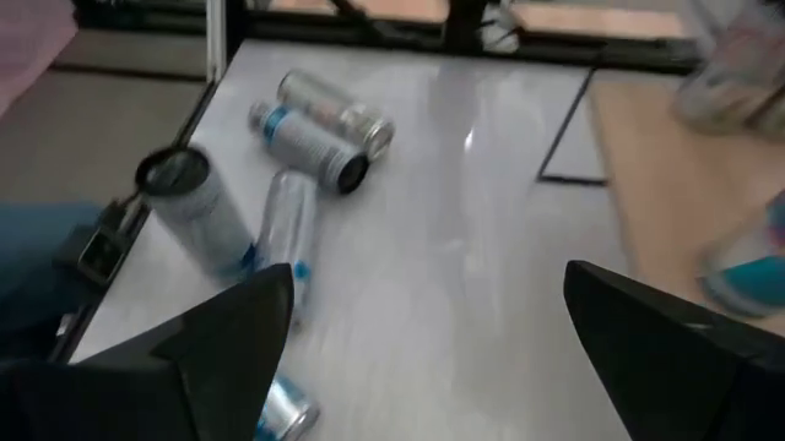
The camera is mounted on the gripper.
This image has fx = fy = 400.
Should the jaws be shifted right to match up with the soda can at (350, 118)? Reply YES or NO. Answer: NO
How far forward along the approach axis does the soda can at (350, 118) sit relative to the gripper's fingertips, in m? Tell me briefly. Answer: Approximately 0.389 m.
